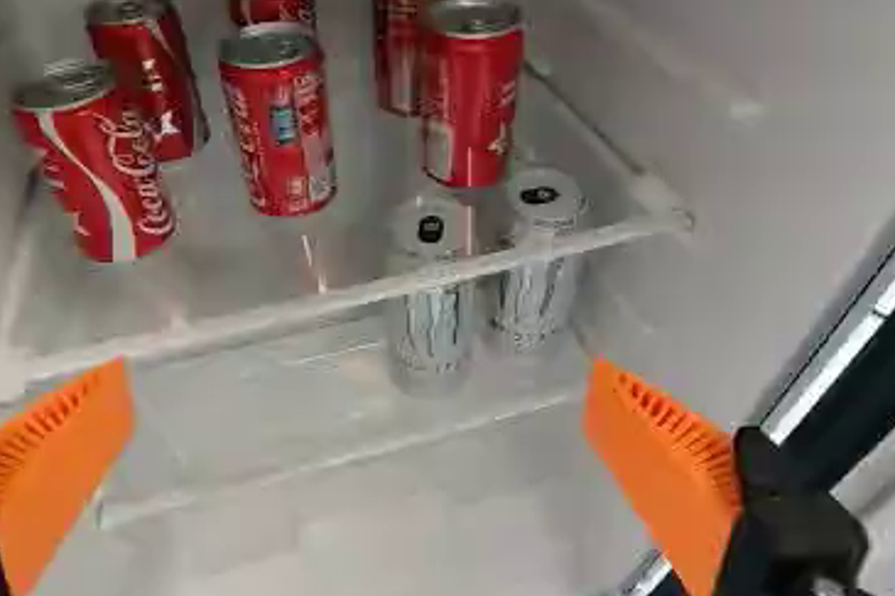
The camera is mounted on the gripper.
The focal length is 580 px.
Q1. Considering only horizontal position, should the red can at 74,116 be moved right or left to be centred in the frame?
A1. Right

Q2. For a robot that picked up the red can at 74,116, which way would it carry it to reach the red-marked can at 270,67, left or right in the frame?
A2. Right

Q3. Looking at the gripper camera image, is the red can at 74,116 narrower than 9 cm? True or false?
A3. True

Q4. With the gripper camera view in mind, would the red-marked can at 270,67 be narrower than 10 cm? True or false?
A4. True

